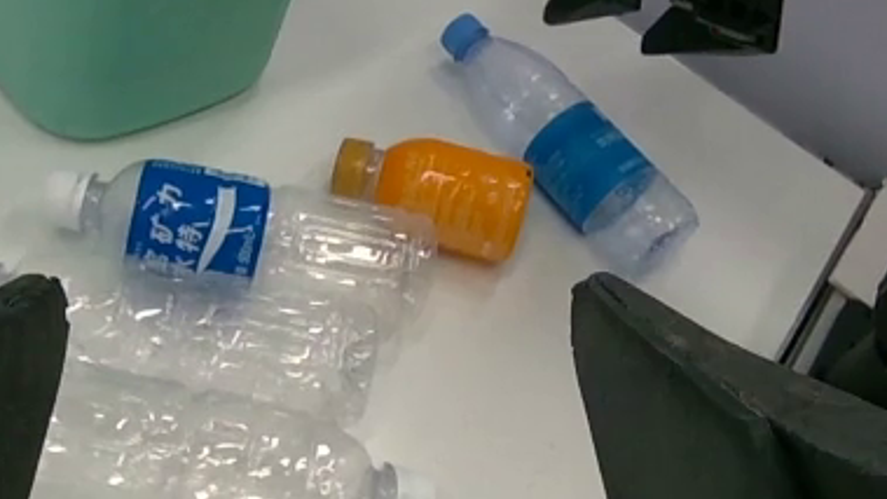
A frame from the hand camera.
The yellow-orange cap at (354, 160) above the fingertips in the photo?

yes

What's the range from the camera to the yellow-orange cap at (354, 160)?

556 millimetres

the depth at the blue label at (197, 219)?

464 millimetres

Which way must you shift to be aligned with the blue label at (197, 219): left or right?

left

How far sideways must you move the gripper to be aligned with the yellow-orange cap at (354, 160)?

8 millimetres right

